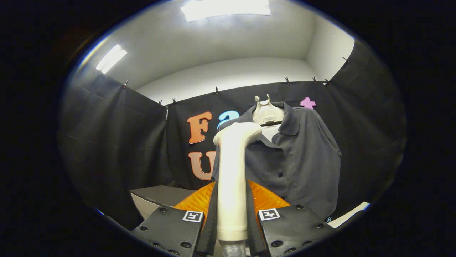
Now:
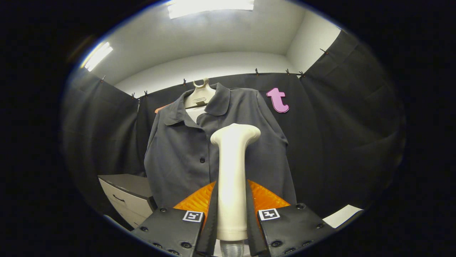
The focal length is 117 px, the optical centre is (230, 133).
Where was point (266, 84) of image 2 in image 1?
[298, 93]
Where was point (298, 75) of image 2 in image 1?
[324, 83]
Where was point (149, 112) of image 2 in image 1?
[180, 120]
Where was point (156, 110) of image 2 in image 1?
[188, 119]
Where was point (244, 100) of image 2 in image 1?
[308, 120]
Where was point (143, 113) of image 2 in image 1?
[172, 121]
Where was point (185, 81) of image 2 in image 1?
[217, 89]
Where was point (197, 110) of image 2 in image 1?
[270, 129]
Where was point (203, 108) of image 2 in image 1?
[275, 128]
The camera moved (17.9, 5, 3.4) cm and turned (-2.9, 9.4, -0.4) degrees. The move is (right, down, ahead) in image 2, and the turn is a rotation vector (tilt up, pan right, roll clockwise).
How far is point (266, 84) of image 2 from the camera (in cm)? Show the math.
Match in image 1: (298, 93)
Lens distortion: too large to triangulate
Depth by eye ~ 104.3 cm
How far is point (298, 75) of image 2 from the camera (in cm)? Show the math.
Match in image 1: (324, 83)
Lens distortion: too large to triangulate
Depth by eye ~ 112.2 cm
